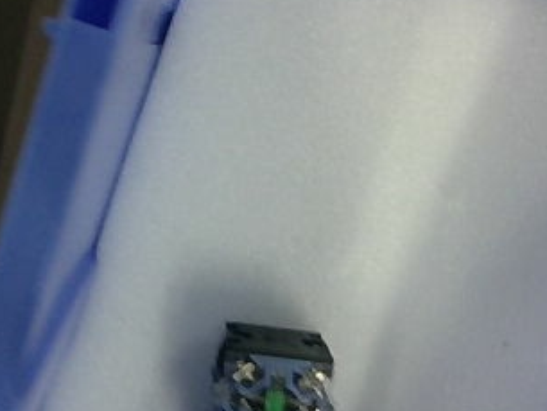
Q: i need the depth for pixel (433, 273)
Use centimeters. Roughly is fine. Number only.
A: 29
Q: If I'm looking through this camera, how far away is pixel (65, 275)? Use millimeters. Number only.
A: 208
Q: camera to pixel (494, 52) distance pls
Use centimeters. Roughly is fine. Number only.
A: 27
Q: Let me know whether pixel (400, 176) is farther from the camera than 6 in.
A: Yes.
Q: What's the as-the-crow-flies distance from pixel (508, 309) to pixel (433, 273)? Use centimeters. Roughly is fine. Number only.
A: 3
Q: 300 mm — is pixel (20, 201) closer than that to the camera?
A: Yes.
